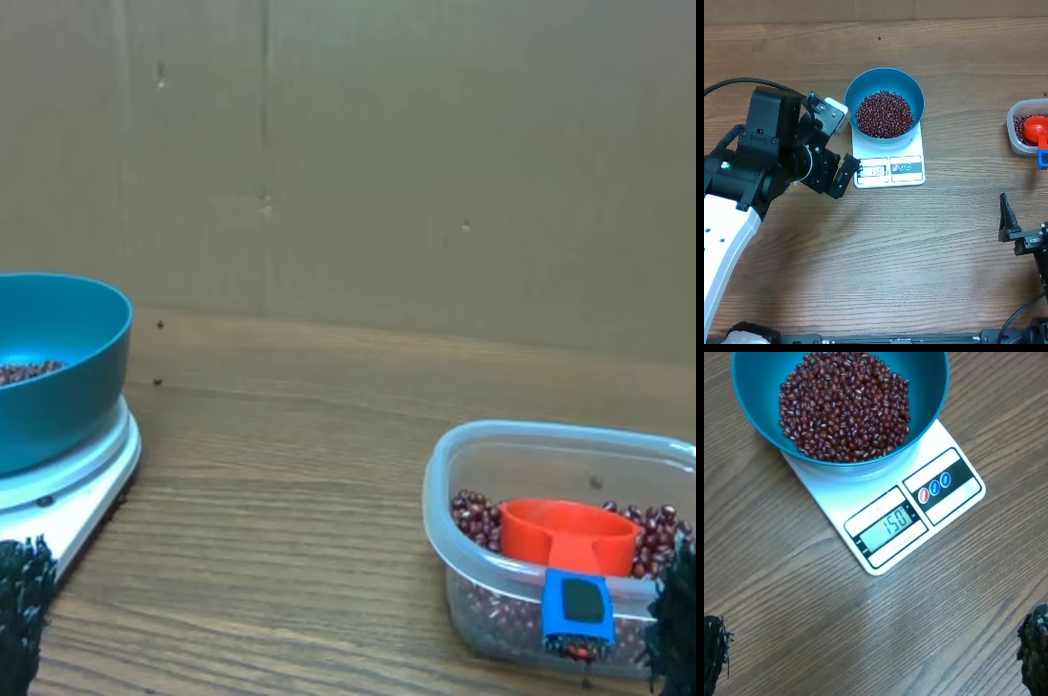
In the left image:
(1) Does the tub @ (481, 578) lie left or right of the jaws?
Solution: Right
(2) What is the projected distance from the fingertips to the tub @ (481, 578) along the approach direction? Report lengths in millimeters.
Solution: ~118 millimeters
